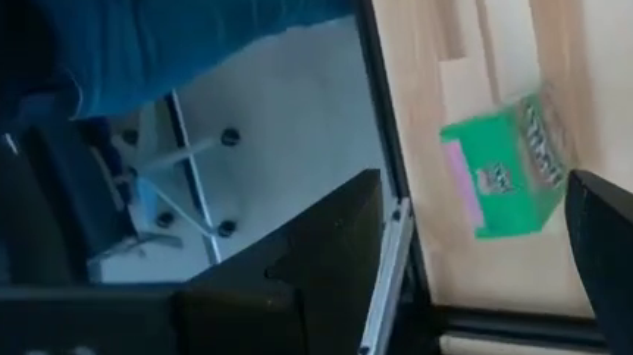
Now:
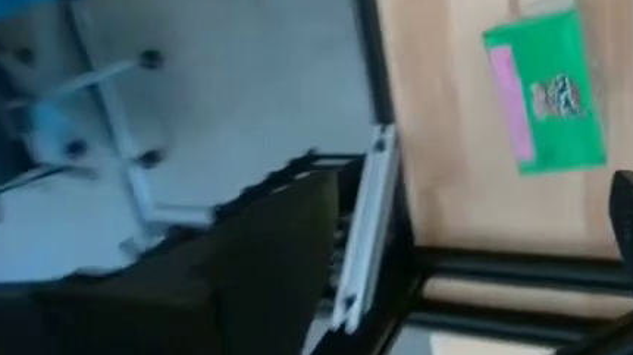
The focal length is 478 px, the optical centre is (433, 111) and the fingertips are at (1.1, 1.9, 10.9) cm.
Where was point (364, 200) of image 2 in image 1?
[382, 262]
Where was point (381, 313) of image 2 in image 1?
out of view
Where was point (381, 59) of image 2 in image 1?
[396, 144]
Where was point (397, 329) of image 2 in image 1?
out of view
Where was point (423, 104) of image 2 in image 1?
[430, 180]
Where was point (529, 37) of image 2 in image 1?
[474, 133]
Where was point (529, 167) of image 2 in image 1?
[483, 233]
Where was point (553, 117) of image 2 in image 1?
[494, 194]
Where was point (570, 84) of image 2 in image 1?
[504, 168]
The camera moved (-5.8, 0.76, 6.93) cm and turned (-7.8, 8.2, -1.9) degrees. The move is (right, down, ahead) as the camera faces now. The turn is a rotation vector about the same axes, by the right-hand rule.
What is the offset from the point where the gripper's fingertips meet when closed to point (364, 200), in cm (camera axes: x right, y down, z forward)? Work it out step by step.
Same point in image 1: (382, 262)
Lens distortion: small
Without the rotation = (382, 262) rotated by (7.8, -8.2, 1.9) degrees = (310, 193)
Parallax in x = 310 - 364 = -54 px
Pixels from centre = 310 - 433 = -123 px
Depth = (focal length * move right - pixels from centre * move ahead) / parallax = (478 * (-5.8) - (-123) * 6.93) / (-54) = (-2772.4 - (-852.39)) / (-54) = -1920.01 / (-54) = 35.6 cm
Right of the camera = (x - centre x) * depth / focal length = (364 - 433) * 35.6 / 478 = -5.1 cm
Down from the camera = (y - centre y) * depth / focal length = (200 - 111) * 35.6 / 478 = 6.6 cm
From the fingertips = (right, down, depth) - fingertips = (-5.1, 6.6, 35.6) - (1.1, 1.9, 10.9) = (-6.2, 4.7, 24.7) cm
Between the fingers? no
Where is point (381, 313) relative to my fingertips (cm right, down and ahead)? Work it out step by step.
Same point in image 1: out of view, so can't triangulate
Estimated depth ≈ 33.1 cm
Right of the camera = (x - centre x) * depth / focal length = (381 - 433) * 33.1 / 478 = -3.6 cm
Down from the camera = (y - centre y) * depth / focal length = (313 - 111) * 33.1 / 478 = 14.0 cm
From the fingertips = (right, down, depth) - fingertips = (-3.6, 14.0, 33.1) - (1.1, 1.9, 10.9) = (-4.7, 12.1, 22.2) cm
Between the fingers? no
